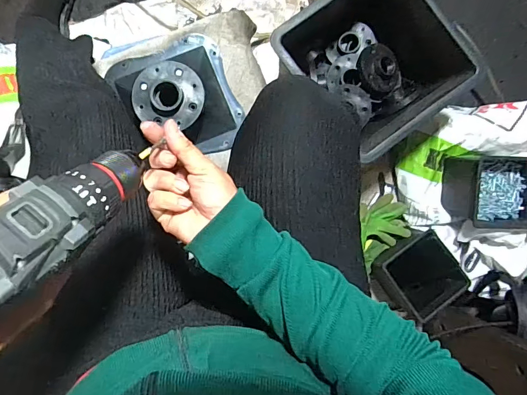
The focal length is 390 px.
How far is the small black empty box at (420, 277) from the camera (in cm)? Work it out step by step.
Edges: (397, 242), (447, 305)
True size ~ 16.2 cm
Size in pixels = sqrt((447 - 397)**2 + (305 - 242)**2) = 80 px
Depth = focal length * true size / size in pixels = 390 * 16.2 / 80 = 79.0 cm
